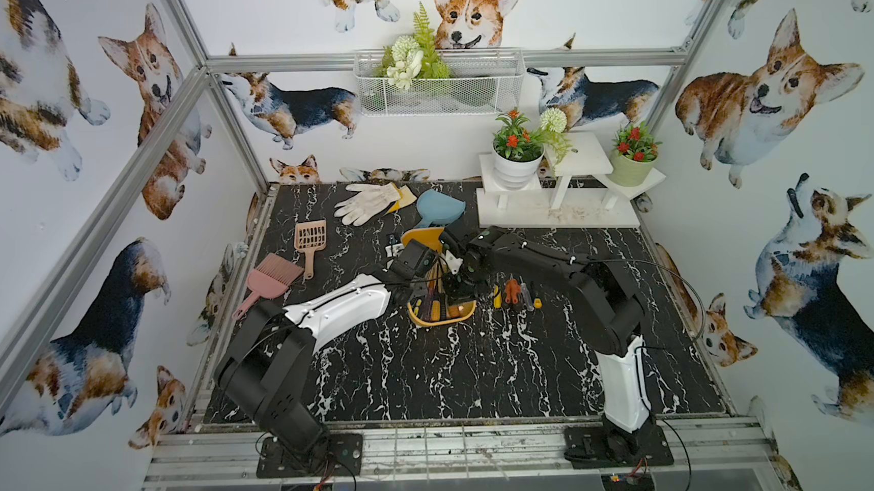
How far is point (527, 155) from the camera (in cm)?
93.6
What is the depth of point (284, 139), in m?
1.14
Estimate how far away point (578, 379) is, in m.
0.85
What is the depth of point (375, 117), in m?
0.92
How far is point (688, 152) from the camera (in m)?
0.95
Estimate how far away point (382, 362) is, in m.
0.87
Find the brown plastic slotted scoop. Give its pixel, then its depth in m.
(309, 237), 1.105 m
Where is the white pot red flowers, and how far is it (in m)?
(510, 174), 0.946 m
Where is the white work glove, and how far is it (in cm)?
(356, 209), 113.9 cm
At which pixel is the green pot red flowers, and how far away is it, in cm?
(635, 154), 93.5 cm
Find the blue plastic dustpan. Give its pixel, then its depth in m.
(435, 207), 1.184 m
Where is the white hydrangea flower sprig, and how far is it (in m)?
(551, 136), 0.917 m
